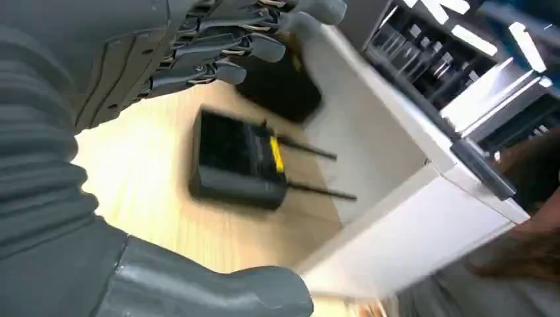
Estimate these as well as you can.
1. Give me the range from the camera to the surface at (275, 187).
15.1in, roughly.
